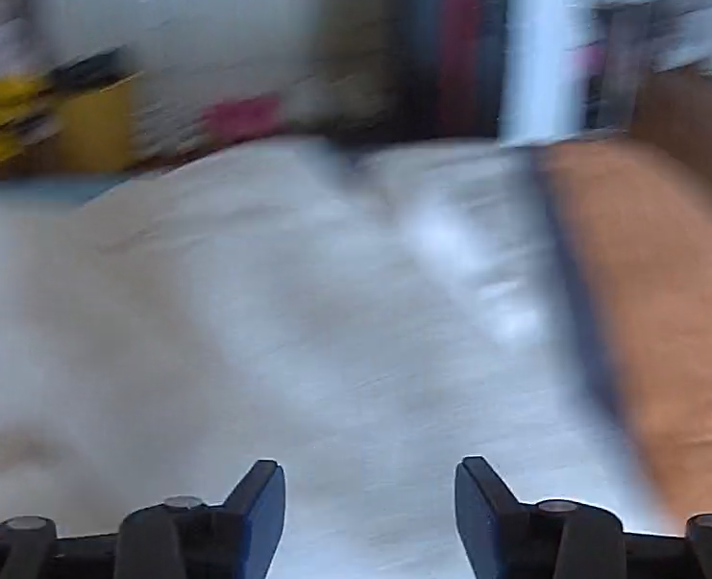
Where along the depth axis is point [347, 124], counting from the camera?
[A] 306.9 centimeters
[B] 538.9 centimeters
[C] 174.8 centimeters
C
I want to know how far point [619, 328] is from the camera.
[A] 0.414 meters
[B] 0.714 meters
A
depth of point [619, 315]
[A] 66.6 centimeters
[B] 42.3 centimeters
B
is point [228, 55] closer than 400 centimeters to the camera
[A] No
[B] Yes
B
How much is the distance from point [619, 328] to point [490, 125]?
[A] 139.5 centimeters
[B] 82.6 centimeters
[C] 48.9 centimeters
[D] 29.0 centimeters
B
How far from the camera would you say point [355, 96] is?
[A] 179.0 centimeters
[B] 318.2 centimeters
A
